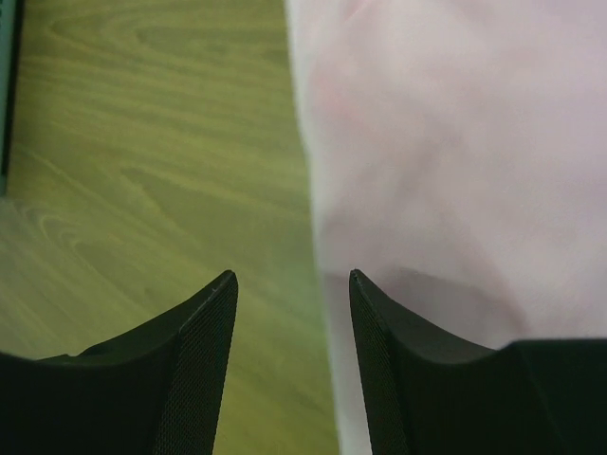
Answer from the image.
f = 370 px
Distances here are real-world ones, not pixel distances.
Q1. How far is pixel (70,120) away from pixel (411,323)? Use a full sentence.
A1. The vector from pixel (70,120) to pixel (411,323) has a length of 31.2 centimetres.

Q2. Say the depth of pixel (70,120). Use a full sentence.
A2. The z-distance from the camera to pixel (70,120) is 29.2 centimetres.

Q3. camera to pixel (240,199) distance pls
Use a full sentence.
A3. The range from the camera to pixel (240,199) is 20.4 centimetres.

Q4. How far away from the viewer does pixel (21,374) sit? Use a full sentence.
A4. The depth of pixel (21,374) is 4.3 centimetres.

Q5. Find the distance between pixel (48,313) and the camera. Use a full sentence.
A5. From the lens, pixel (48,313) is about 32.9 centimetres away.

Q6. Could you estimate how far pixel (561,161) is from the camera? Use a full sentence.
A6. The range from the camera to pixel (561,161) is 12.6 centimetres.

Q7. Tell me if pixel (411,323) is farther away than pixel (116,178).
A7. No

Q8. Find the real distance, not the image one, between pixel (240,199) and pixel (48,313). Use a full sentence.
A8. The 3D distance between pixel (240,199) and pixel (48,313) comes to 24.8 centimetres.

